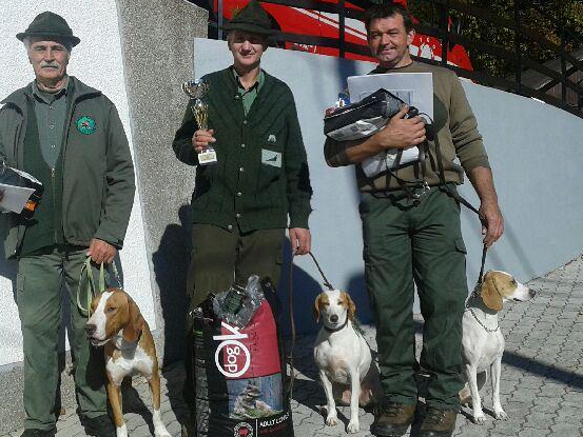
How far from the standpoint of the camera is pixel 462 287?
4.31 m

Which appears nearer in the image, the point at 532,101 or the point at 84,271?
the point at 84,271

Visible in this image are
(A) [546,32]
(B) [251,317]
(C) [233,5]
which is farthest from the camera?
(A) [546,32]

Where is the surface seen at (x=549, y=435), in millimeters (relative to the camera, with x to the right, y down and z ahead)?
(1388, 1168, 4355)

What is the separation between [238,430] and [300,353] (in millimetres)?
2324

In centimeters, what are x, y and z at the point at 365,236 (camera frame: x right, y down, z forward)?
(40, 10, 434)

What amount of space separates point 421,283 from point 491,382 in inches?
38.5

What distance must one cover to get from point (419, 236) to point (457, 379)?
0.80 m

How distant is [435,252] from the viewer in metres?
4.23

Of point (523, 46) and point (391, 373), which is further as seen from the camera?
point (523, 46)

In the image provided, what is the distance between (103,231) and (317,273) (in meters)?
2.86

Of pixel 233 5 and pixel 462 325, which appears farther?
pixel 233 5

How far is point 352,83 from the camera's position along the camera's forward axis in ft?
13.5

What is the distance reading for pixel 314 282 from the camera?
21.8 feet

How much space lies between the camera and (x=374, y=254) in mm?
4291

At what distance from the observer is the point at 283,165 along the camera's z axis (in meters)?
4.30

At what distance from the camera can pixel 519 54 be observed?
991 centimetres

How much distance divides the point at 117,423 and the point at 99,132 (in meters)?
1.54

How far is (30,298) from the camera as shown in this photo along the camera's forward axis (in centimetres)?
408

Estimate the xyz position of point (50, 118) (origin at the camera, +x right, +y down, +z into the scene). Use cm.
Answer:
(-126, -52, 409)

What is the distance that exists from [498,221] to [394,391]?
3.52ft

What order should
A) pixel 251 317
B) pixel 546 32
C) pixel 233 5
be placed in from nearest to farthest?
pixel 251 317 → pixel 233 5 → pixel 546 32

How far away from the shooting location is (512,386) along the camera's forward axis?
5.27 metres
